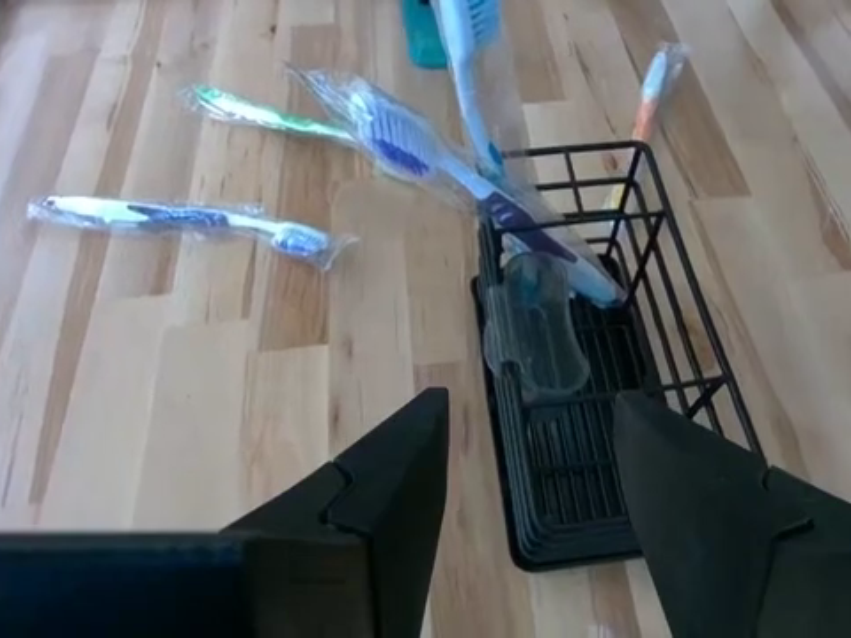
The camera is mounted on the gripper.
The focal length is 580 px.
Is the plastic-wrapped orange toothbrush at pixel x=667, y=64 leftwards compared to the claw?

No

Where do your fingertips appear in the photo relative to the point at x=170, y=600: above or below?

In the photo, the fingertips are above the point at x=170, y=600.

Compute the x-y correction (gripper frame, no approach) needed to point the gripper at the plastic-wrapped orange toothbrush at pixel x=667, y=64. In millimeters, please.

Shift 117 millimeters to the right and 91 millimeters up.

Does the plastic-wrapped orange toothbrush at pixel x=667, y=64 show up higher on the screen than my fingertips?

Yes.

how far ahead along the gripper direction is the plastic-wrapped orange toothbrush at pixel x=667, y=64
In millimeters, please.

Close to 362 millimeters.

